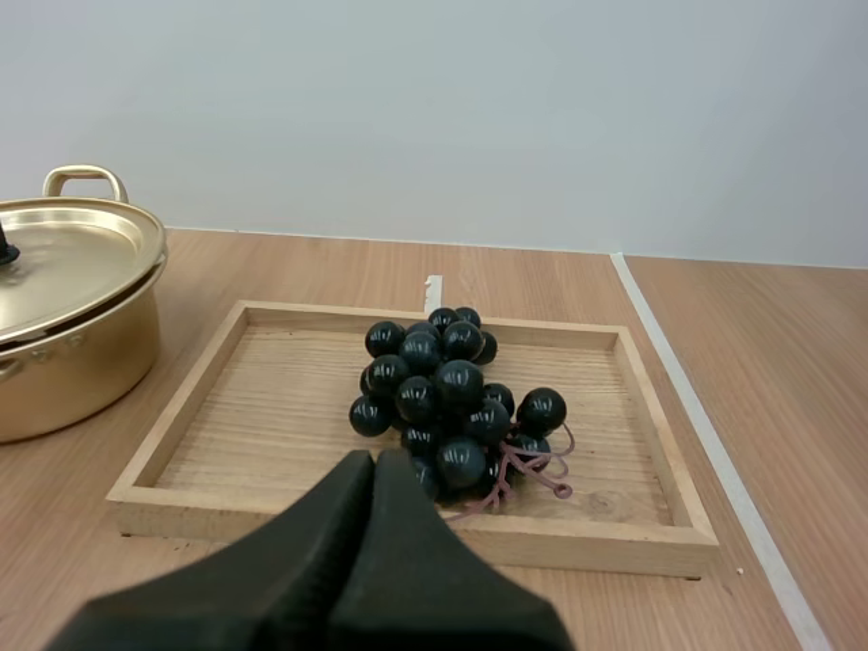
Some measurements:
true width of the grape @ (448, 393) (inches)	0.8
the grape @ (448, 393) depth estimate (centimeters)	22.6
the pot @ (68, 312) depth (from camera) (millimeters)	243
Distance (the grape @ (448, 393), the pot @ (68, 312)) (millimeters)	181
